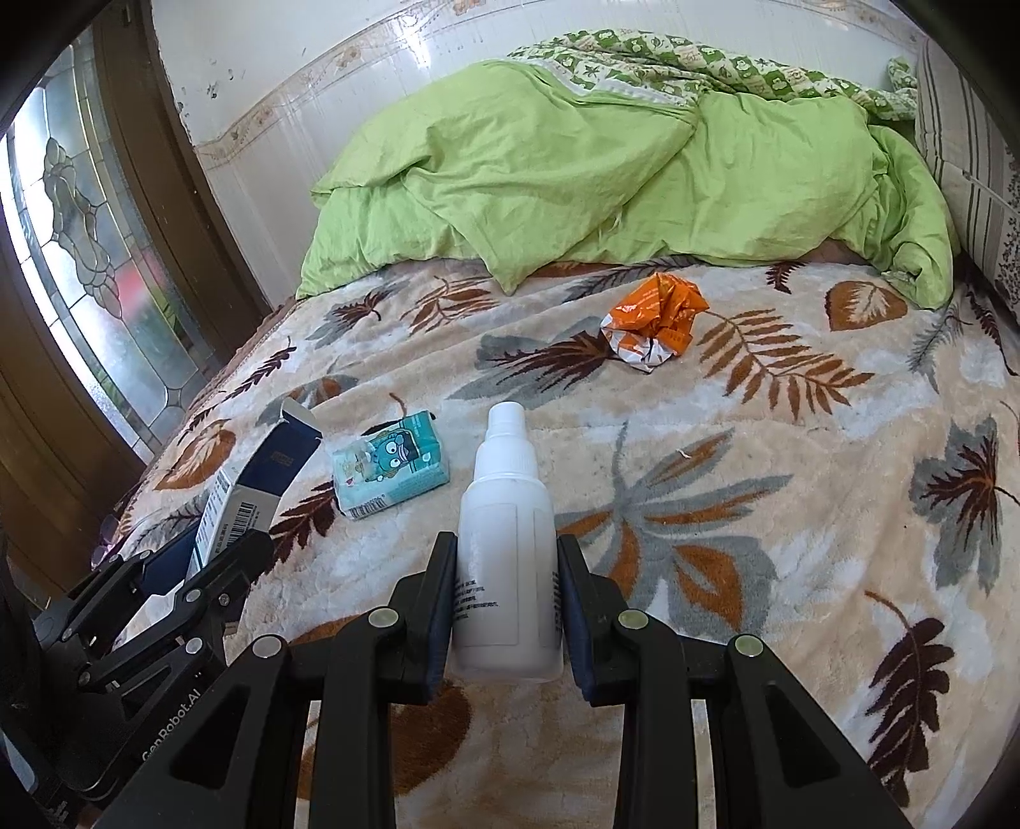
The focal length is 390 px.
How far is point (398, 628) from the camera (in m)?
0.07
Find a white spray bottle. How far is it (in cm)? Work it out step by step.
Pixel: (506, 542)
Edges: (458, 541), (556, 542)
Size in pixels = sqrt((556 - 458)**2 + (542 - 541)**2) = 98 px
Real size ~ 2.8 cm
Depth = focal length * real size / size in pixels = 390 * 2.8 / 98 = 11.1 cm
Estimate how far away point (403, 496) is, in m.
0.24
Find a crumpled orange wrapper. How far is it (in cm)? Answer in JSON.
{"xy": [656, 325], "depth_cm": 25.7}
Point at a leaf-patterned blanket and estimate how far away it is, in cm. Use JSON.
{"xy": [765, 446], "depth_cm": 19.9}
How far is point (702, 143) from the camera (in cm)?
34.1
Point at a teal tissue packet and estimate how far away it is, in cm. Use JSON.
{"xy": [389, 469], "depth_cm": 24.5}
